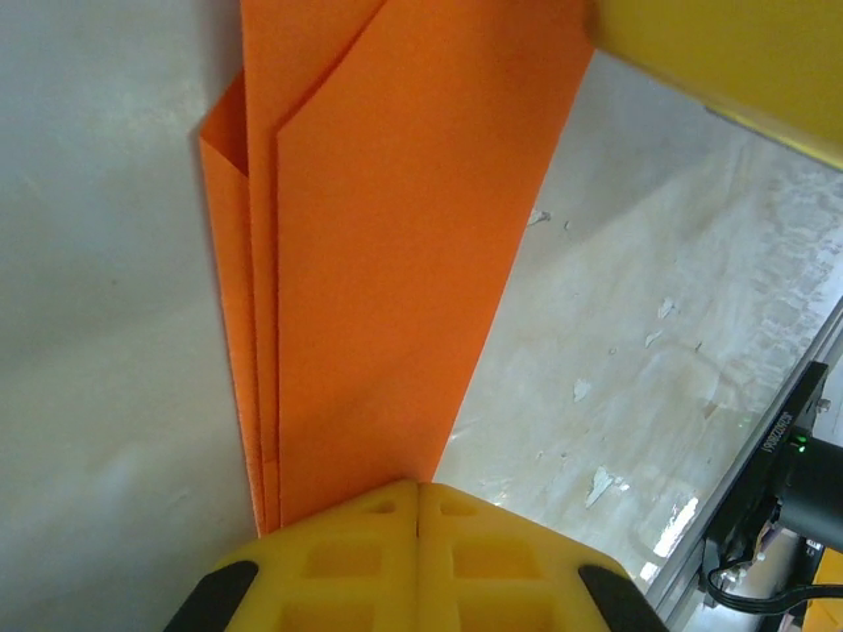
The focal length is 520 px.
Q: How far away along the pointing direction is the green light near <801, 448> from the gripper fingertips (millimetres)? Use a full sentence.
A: Ignoring sideways offset, the green light near <801, 448> is ahead of the fingertips along the gripper's pointing direction by 189mm.
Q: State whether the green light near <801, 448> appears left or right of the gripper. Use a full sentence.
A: Compared with the jaws, the green light near <801, 448> is off to the right.
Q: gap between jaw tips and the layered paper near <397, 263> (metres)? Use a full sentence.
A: The separation between the fingertips and the layered paper near <397, 263> measures 0.046m.
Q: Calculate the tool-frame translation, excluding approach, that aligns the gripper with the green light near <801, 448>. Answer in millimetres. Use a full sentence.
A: Aligning the claw with the green light near <801, 448> in the gripper's frame takes 244mm right and 143mm down.
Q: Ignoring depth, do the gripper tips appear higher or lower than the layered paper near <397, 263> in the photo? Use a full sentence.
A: In the photo, the gripper tips appear lower than the layered paper near <397, 263>.
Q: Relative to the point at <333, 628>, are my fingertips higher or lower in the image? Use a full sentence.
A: The fingertips are higher in the image.
